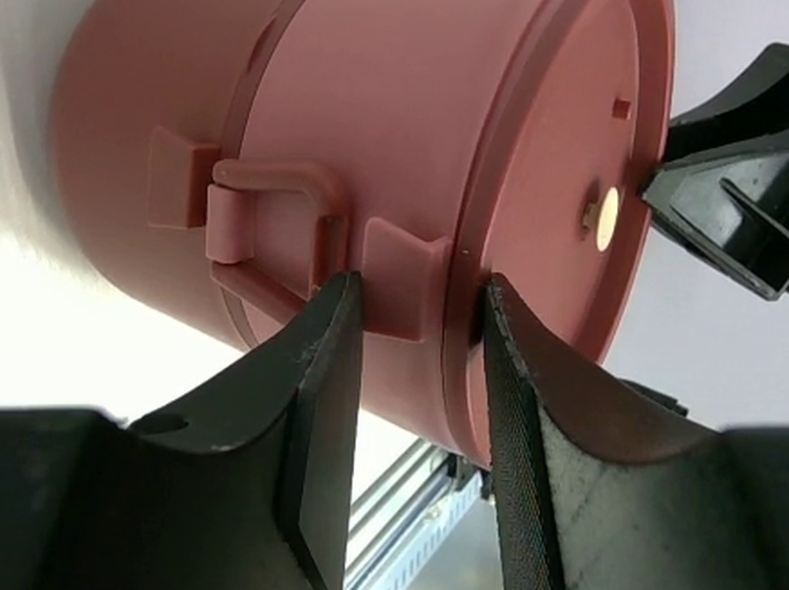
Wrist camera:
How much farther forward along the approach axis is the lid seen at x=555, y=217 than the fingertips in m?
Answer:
I'd say 0.04 m.
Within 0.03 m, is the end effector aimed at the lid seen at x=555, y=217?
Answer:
No.
